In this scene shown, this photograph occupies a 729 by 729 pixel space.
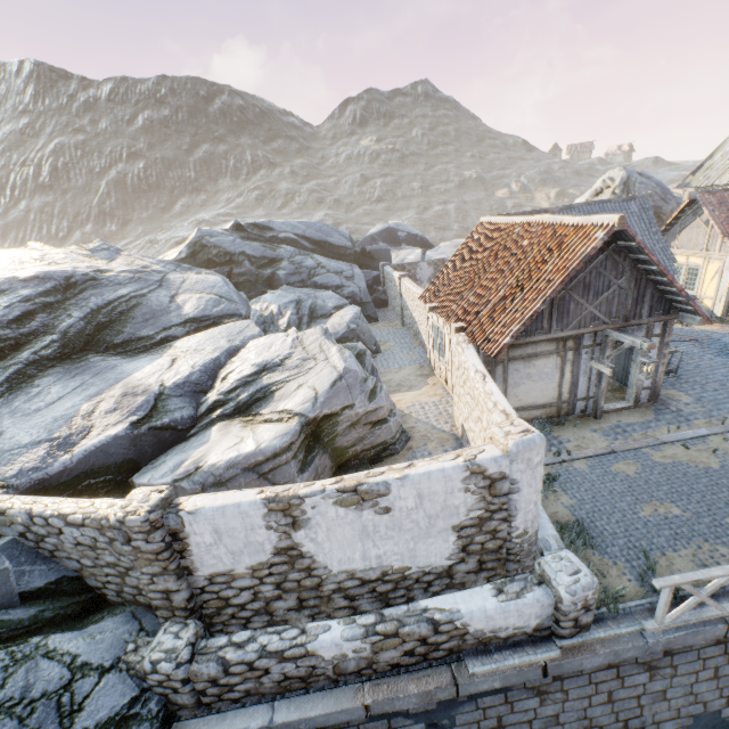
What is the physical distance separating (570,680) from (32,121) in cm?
12081

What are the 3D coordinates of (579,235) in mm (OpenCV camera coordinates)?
(5555, -3345, 9430)

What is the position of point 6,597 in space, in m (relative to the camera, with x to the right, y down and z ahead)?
(-5.47, 3.56, 5.57)

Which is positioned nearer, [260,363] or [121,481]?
[121,481]

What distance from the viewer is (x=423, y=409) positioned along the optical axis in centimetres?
1332

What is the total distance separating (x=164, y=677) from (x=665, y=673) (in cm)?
830

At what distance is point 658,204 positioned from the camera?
76.6 feet

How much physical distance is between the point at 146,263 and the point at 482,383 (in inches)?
691

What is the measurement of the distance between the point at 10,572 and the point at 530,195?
278 ft

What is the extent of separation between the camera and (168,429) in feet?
31.3

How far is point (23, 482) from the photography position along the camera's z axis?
773cm

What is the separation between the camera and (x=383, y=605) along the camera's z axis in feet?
22.0

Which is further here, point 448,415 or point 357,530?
point 448,415

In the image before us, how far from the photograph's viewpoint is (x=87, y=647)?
5.59m

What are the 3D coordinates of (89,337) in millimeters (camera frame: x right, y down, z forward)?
(-9941, -967, 13172)

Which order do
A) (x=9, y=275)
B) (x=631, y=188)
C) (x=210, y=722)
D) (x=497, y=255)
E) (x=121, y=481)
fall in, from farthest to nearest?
1. (x=631, y=188)
2. (x=9, y=275)
3. (x=497, y=255)
4. (x=121, y=481)
5. (x=210, y=722)

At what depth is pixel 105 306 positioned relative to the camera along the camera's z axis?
14086 mm

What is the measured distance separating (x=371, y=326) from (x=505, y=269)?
12.9m

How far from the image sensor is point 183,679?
5344 millimetres

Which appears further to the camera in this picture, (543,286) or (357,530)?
(543,286)

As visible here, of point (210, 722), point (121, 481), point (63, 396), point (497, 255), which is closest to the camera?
point (210, 722)

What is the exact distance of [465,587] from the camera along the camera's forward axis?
22.3 ft

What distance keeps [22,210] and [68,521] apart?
94.1 m
